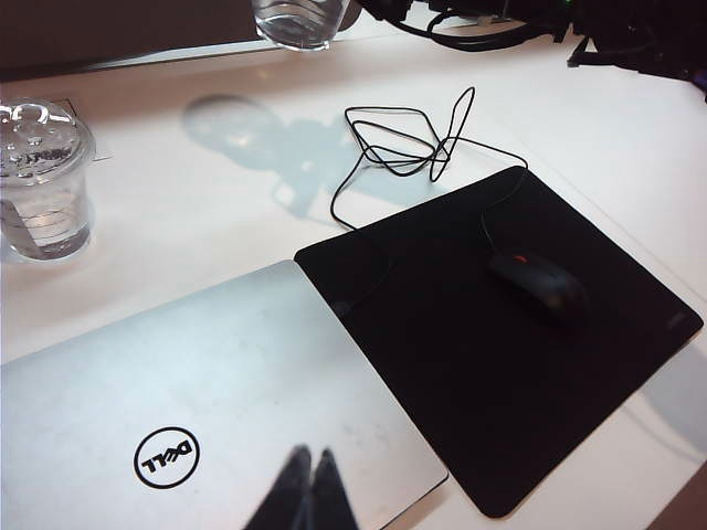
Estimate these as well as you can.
Sideways adjustment for the cup at (48, 146)?
left 0.221 m
What lateral offset do the fingertips have to make up to be aligned with the laptop?
left 0.131 m
Would the hand remain short of the cup at (48, 146) following a 0.1 m forward move along its axis? Write 1 for yes and 0 for no.
1
With 0.4 m more along my pointing direction, would I still be short of the laptop? Write 1 for yes and 0 for no.
0
